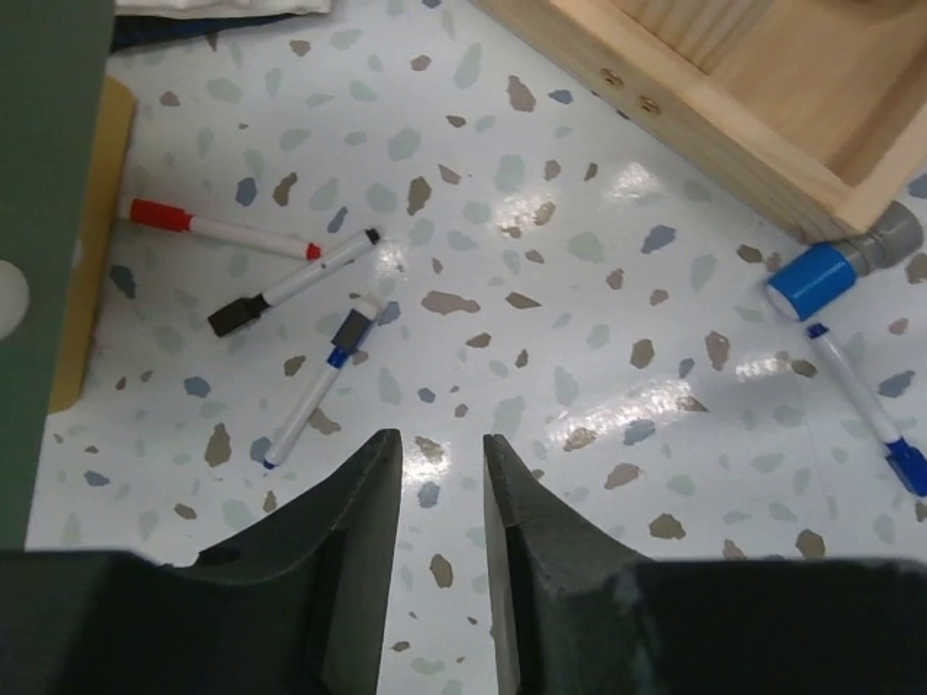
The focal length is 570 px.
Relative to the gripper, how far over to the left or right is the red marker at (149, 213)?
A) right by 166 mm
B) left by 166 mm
B
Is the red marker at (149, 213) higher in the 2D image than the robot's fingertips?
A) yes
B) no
A
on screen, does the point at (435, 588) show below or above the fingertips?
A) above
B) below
B
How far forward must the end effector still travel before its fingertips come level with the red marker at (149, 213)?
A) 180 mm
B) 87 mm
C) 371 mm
A
